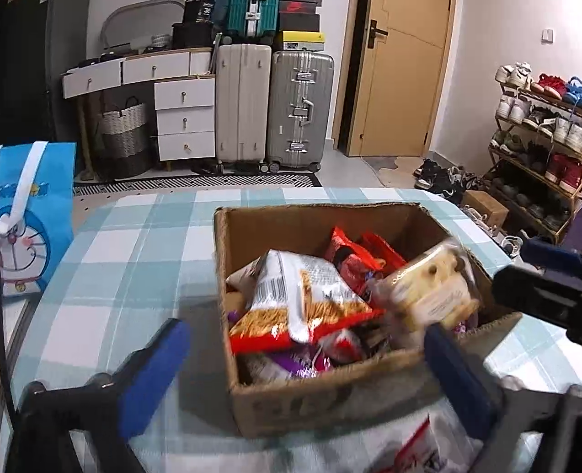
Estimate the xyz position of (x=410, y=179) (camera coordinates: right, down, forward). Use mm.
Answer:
(1015, -491, 2220)

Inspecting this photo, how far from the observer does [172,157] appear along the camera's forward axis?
7.178ft

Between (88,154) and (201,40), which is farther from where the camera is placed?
(88,154)

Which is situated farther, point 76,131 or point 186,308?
point 76,131

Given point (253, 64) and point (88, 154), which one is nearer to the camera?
point (253, 64)

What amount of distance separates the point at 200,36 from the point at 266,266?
2245mm

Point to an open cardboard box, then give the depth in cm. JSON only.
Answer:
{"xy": [314, 224], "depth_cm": 30.1}

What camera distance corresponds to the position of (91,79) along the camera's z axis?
5.253 feet

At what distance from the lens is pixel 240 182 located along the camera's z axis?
6.730ft

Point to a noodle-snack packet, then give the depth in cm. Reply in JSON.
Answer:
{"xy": [301, 302], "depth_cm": 19.5}

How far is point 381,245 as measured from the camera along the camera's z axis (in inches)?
11.45

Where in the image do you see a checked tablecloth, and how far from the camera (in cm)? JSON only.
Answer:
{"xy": [141, 247], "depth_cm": 42.6}

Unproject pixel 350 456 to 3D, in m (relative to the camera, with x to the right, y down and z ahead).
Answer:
(0.050, 0.194, 0.189)

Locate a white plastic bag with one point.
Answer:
[410, 471]

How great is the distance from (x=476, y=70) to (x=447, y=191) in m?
1.530

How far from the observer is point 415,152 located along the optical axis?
2.823 metres

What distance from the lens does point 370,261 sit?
26.7 centimetres

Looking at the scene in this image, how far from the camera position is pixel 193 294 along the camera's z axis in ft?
1.163

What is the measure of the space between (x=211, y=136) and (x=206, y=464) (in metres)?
2.246

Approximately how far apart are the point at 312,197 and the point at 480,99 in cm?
257.5

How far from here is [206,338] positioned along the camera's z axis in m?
0.300
